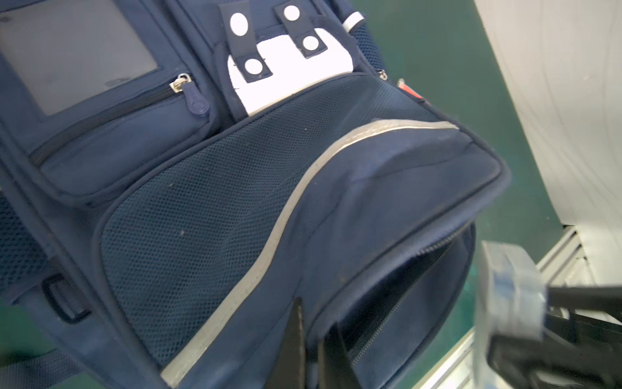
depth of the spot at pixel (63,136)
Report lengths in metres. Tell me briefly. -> Measured from the camera, the spot at pixel (63,136) is 0.145 m away.
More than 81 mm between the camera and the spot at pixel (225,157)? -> yep
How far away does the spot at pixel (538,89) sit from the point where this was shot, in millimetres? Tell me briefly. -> Seen from the camera, the spot at pixel (538,89) lies at a depth of 481 mm.
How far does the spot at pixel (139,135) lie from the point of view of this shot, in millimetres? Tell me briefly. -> From the lens, the spot at pixel (139,135) is about 159 mm away.
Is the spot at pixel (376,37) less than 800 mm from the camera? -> yep
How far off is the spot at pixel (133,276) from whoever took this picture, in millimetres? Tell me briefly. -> From where the picture was taken, the spot at pixel (133,276) is about 126 mm away.
